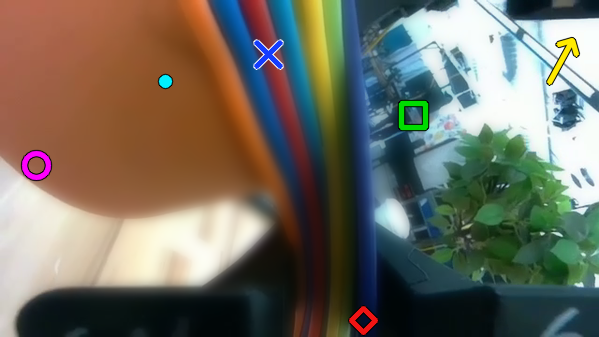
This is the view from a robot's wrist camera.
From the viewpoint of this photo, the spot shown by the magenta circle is 8.8 cm away.
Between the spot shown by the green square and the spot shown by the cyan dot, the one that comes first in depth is the spot shown by the cyan dot.
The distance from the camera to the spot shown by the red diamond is 7.1 cm.
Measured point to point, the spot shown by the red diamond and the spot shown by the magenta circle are 10.0 cm apart.
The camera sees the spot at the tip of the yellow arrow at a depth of 257.1 cm.
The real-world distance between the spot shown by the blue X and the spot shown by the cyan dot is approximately 2.7 cm.
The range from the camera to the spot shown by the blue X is 6.2 cm.
